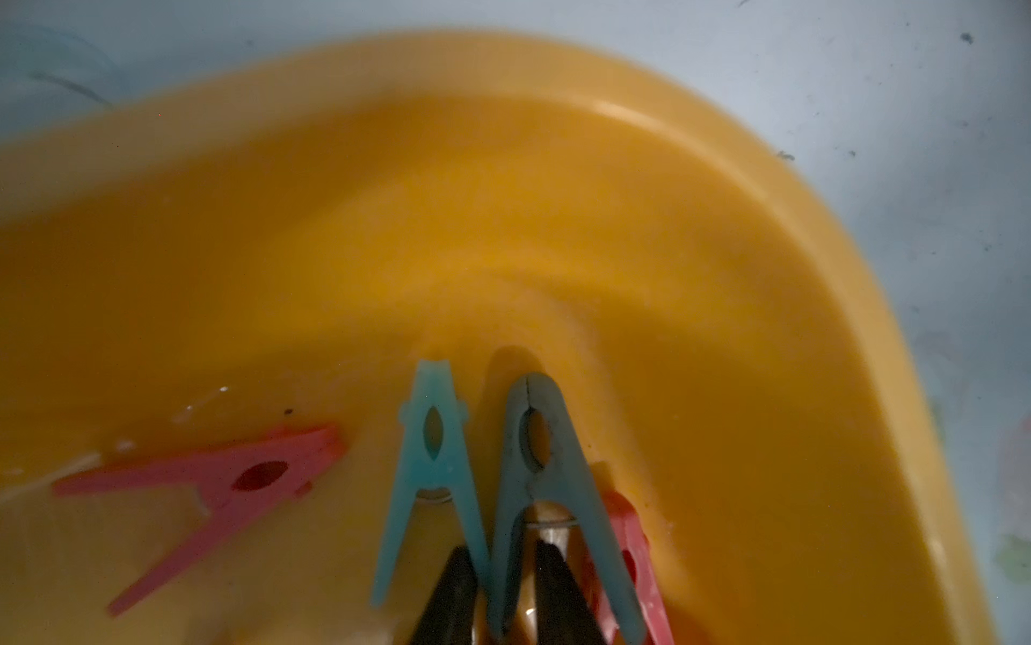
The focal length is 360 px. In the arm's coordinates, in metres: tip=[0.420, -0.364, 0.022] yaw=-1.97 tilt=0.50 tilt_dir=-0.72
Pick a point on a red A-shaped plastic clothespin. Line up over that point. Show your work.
Red A-shaped plastic clothespin: at (245, 478)
Spot straight below the gripper: (504, 545)
Gap right in the image ≈ -0.060 m
Gap up in the image ≈ 0.021 m
Image right, in the arm's axes = (cos(yaw), sin(yaw)) = (cos(-1.97), sin(-1.97)) = (-0.389, -0.921)
Image up, in the arm's axes = (-sin(yaw), cos(yaw)) = (0.921, -0.389)
Move = gap right * image right + gap up * image up = -0.060 * (-0.389, -0.921) + 0.021 * (0.921, -0.389) = (0.043, 0.047) m
Target = tip + move = (0.420, -0.364) + (0.043, 0.047) = (0.463, -0.317) m
Distance to move = sqrt(0.043^2 + 0.047^2) = 0.064 m
Lined up to begin with (within 0.02 m)? 0.064 >= 0.02, so no
